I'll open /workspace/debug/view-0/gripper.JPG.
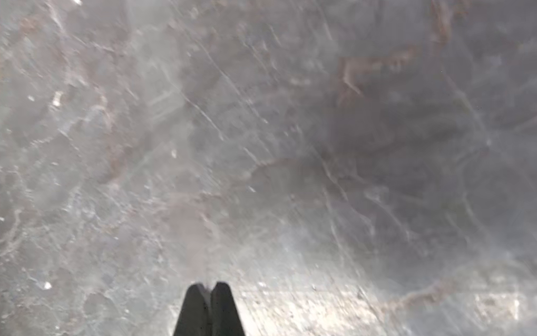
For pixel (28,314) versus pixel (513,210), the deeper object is pixel (28,314).
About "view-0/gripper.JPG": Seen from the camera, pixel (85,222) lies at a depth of 17 centimetres.
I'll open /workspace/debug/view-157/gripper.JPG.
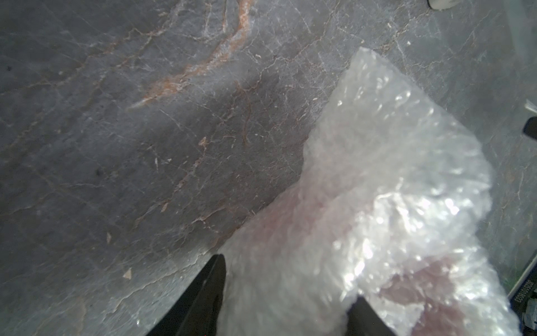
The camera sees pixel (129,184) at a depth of 11 centimetres.
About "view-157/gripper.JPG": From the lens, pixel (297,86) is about 15 centimetres away.
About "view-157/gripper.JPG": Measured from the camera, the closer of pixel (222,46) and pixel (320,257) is pixel (320,257).
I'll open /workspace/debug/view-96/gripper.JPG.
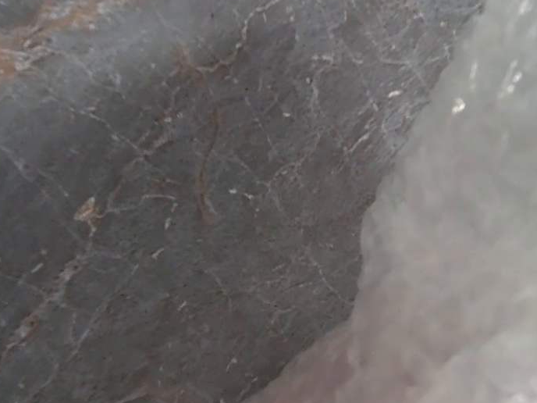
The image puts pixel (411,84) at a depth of 17 centimetres.
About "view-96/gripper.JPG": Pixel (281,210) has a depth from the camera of 15 centimetres.
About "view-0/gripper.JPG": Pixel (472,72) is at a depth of 12 centimetres.
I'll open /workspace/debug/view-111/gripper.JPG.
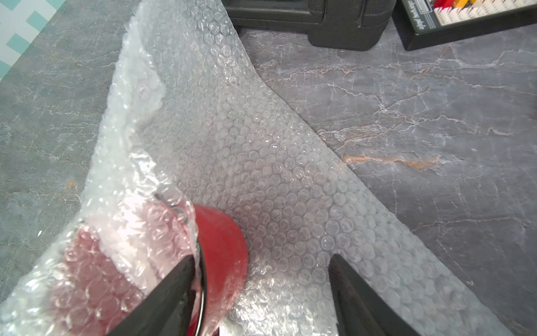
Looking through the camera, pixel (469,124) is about 17 centimetres away.
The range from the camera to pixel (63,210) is 24 centimetres.
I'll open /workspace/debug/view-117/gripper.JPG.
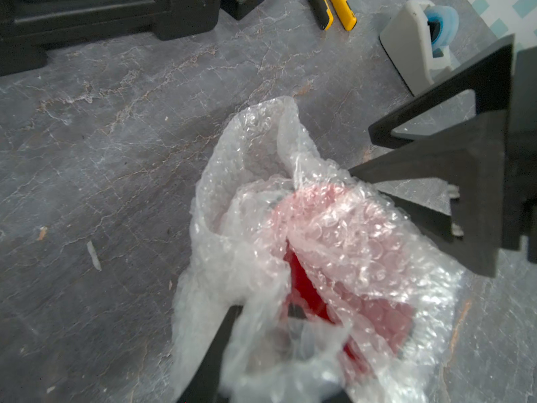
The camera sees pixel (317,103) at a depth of 25 centimetres.
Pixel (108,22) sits 18 centimetres from the camera.
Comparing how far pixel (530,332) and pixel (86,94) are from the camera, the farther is pixel (530,332).
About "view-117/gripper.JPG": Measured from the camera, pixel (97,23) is 18 centimetres away.
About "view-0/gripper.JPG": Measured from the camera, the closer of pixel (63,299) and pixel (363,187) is pixel (363,187).
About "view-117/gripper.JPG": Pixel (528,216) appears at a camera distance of 9 centimetres.
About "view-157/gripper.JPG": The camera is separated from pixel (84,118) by 11 centimetres.
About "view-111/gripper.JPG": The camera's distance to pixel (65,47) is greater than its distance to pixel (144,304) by 29 centimetres.
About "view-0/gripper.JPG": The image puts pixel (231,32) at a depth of 14 centimetres.
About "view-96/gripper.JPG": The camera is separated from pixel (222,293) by 14 centimetres.
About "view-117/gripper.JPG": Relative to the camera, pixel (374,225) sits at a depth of 11 centimetres.
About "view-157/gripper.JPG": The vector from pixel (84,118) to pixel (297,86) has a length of 14 centimetres.
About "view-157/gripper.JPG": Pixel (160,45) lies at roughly 12 centimetres from the camera.
